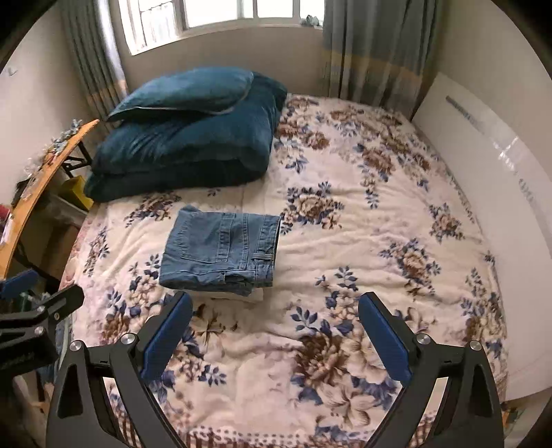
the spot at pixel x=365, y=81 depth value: 1044 mm
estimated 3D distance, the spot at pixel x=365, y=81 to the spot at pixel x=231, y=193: 1202 mm
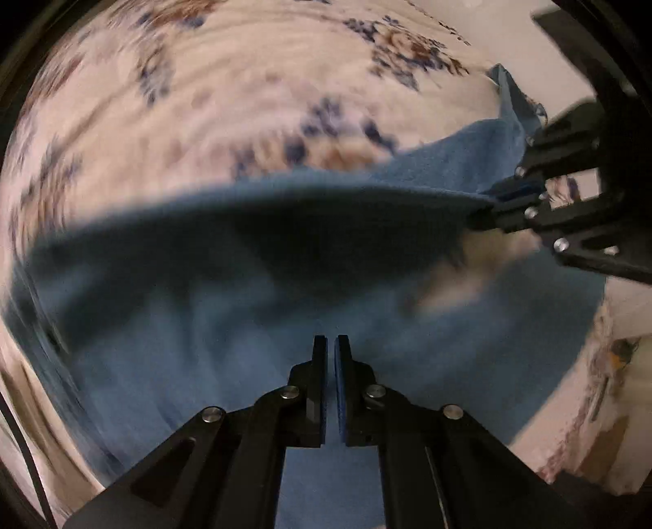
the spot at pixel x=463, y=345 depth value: 168 mm
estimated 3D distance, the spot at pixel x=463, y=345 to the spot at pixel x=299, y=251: 145 mm
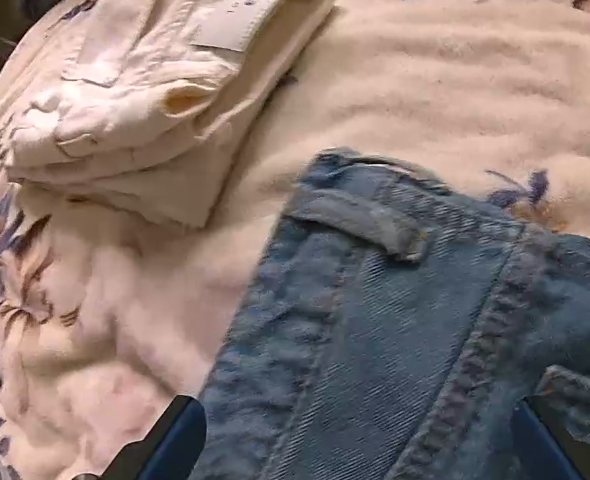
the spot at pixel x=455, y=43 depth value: 211 mm
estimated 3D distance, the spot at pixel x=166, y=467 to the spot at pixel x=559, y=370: 119 mm
